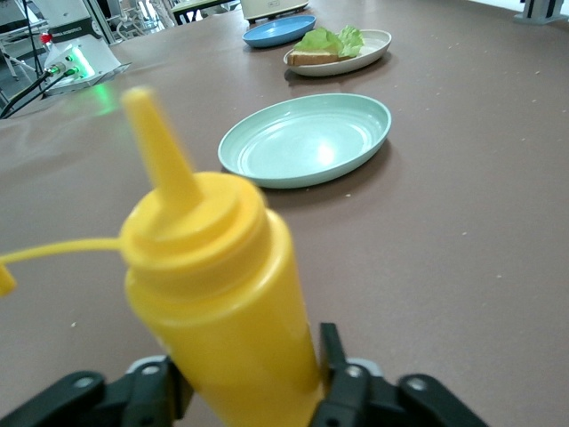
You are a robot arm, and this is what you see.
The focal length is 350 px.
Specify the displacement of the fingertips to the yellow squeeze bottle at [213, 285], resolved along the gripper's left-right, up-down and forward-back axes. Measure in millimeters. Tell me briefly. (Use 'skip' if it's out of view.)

You'd move 6 mm to the left, 54 mm up and 81 mm back.

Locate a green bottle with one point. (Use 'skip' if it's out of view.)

skip

